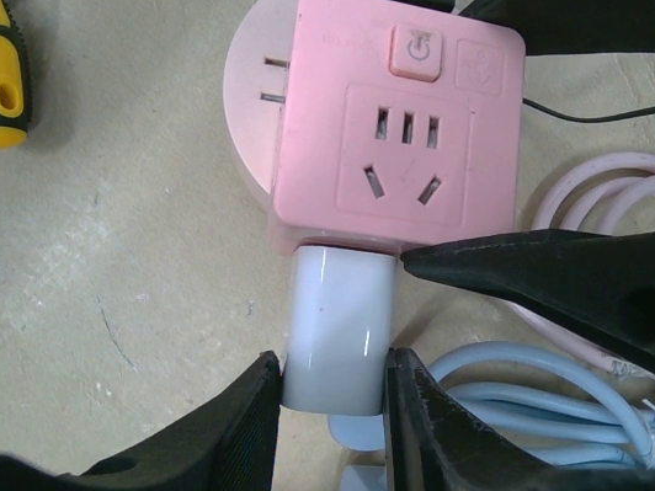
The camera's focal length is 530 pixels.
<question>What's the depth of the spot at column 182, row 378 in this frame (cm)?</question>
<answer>22.8 cm</answer>
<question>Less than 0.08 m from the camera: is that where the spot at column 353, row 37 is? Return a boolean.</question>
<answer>false</answer>
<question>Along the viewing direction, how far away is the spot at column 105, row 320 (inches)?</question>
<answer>8.9 in</answer>
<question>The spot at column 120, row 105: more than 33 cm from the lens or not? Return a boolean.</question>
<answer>false</answer>
